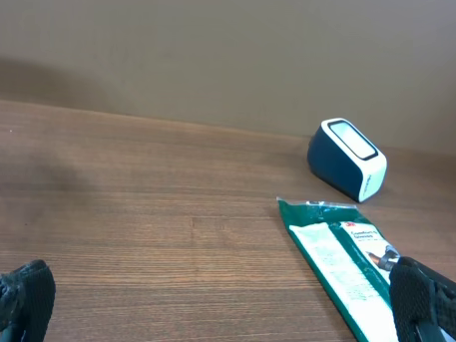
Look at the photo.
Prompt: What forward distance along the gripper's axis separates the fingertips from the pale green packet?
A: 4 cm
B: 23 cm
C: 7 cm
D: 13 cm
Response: B: 23 cm

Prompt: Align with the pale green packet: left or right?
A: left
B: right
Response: B: right

